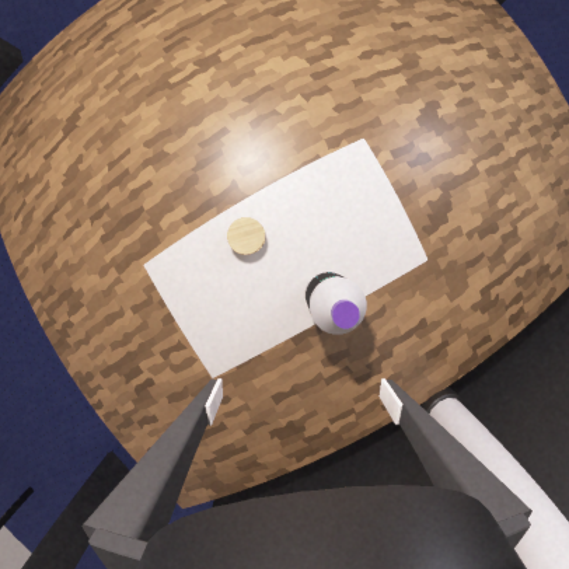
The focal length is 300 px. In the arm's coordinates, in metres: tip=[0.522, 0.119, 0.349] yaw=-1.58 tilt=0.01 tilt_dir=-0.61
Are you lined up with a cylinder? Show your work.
Cylinder: at (245, 236)
Spot straight below the gripper: (291, 296)
Error right in the image ≈ -0.066 m
Error up in the image ≈ 0.090 m
Image right, in the arm's axes = (cos(yaw), sin(yaw)) = (cos(-1.58), sin(-1.58)) = (-0.009, -1.000)
Image up, in the arm's axes = (-sin(yaw), cos(yaw)) = (1.000, -0.009)
Move = error right × image right + error up × image up = -0.066 × (-0.009, -1.000) + 0.090 × (1.000, -0.009) = (0.091, 0.065) m
Goal = tip + move = (0.522, 0.119) + (0.091, 0.065) = (0.613, 0.184) m
Distance to move = √(0.091² + 0.065²) = 0.112 m
Lined up (within 0.02 m)? 0.112 ≥ 0.02, so no
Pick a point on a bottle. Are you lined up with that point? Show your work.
Bottle: at (332, 296)
Spot straight below the gripper: (291, 296)
Error right in the image ≈ 0.045 m
Error up in the image ≈ 0.020 m
Image right, in the arm's axes = (cos(yaw), sin(yaw)) = (cos(-1.58), sin(-1.58)) = (-0.009, -1.000)
Image up, in the arm's axes = (-sin(yaw), cos(yaw)) = (1.000, -0.009)
Move = error right × image right + error up × image up = 0.045 × (-0.009, -1.000) + 0.020 × (1.000, -0.009) = (0.020, -0.045) m
Goal = tip + move = (0.522, 0.119) + (0.020, -0.045) = (0.542, 0.074) m
Distance to move = √(0.020² + (-0.045)²) = 0.049 m
Lined up (within 0.02 m)? 0.049 ≥ 0.02, so no
